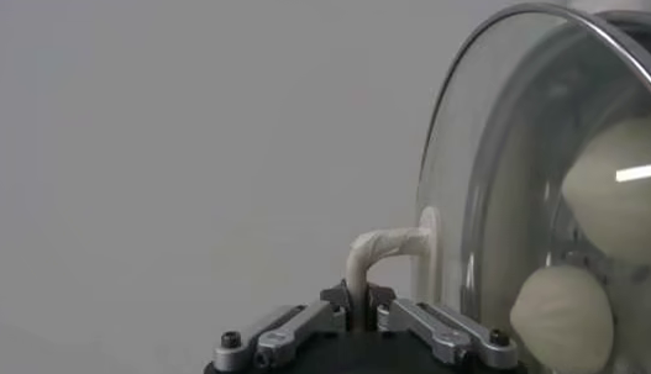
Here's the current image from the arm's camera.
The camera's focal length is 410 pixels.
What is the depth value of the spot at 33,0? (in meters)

0.565 meters

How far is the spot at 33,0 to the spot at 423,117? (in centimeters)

55.6 centimeters

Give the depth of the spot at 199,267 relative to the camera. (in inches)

19.7 inches

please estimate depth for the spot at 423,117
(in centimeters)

55.1 centimeters

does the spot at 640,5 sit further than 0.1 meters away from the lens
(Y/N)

Y

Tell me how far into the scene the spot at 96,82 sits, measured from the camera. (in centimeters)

54.8 centimeters

